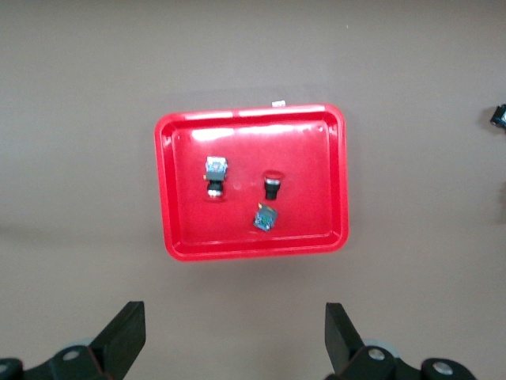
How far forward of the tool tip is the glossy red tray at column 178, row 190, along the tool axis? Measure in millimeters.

409

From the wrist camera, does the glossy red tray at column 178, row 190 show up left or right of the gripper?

left

